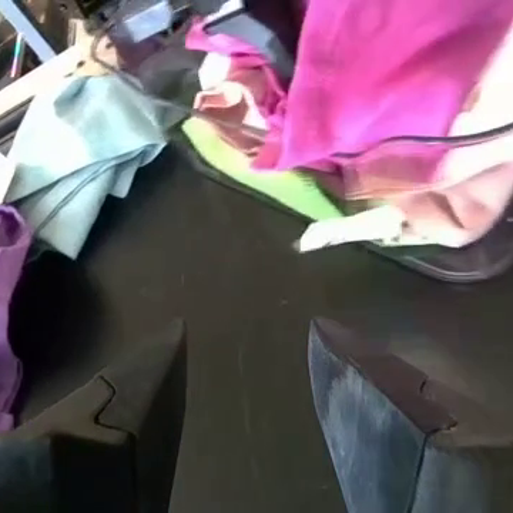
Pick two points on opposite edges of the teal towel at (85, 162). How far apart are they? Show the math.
Physical size: about 10.1 cm
Edge pixels: (26, 116), (126, 194)
Size in pixels = sqrt((126 - 26)^2 + (194 - 116)^2) = 127 px
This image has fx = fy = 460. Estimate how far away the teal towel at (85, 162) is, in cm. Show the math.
Depth = focal length * physical size / size in pixels = 460 * 10.1 / 127 = 36.6 cm
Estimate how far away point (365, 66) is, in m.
0.191
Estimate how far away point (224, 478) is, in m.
0.212
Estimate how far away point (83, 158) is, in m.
0.334
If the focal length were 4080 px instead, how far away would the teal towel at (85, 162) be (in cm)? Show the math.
Depth = focal length * physical size / size in pixels = 4080 * 10.1 / 127 = 324.5 cm
